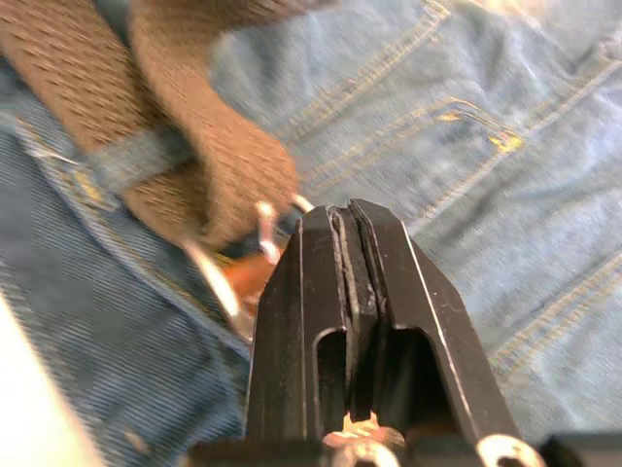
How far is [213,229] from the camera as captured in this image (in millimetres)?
117

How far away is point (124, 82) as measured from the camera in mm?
138

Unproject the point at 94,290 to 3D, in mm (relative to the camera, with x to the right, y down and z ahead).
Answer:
(-63, 18, 111)

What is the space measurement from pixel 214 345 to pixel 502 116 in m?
0.20

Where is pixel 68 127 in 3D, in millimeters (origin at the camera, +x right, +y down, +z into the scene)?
(-82, -34, 128)

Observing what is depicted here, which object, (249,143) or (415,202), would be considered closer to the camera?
(249,143)

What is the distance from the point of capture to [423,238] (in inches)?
6.07

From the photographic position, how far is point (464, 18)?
26.6 centimetres

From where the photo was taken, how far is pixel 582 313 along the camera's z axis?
0.527 feet

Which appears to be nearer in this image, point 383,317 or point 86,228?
point 383,317

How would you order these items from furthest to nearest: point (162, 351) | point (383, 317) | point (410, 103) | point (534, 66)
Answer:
point (534, 66) → point (410, 103) → point (162, 351) → point (383, 317)

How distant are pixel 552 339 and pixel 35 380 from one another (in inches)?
6.83

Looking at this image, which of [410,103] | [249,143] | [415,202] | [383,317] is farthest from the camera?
[410,103]

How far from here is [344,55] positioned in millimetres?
208

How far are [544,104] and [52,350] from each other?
27.3 centimetres

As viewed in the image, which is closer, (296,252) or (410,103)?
(296,252)

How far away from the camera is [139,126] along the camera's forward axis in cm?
13.3

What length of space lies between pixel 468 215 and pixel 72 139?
6.12 inches

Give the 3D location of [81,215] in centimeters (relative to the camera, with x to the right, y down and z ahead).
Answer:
(-7.3, -0.4, 12.1)

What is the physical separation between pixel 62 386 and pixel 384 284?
0.09 metres

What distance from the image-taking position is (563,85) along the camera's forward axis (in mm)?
251

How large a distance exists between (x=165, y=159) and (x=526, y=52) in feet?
0.84

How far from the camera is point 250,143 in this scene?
130 mm
